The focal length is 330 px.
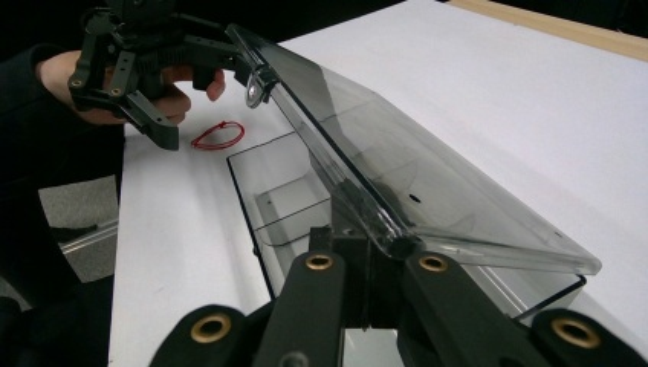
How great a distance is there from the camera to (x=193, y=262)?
23.6cm

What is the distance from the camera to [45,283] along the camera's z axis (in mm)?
418

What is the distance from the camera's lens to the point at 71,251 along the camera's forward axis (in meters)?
1.156

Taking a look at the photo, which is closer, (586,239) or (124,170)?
(586,239)

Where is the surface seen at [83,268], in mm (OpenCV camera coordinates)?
(-797, 283, 1094)

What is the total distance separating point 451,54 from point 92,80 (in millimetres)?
358

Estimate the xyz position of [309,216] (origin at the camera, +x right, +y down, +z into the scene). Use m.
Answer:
(-0.010, 0.024, 0.242)

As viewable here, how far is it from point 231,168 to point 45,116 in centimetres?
20.3

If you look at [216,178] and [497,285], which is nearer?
[497,285]

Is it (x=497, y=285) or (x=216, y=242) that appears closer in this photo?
(x=497, y=285)

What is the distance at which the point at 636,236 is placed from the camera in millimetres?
191

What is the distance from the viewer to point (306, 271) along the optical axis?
2.58 inches

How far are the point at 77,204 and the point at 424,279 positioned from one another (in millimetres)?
1614

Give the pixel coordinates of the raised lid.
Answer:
[398, 173]

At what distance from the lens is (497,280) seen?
0.184m

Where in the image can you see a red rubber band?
(217,135)

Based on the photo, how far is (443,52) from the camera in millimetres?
394

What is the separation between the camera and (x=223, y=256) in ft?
0.771

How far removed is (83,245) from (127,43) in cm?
120.2
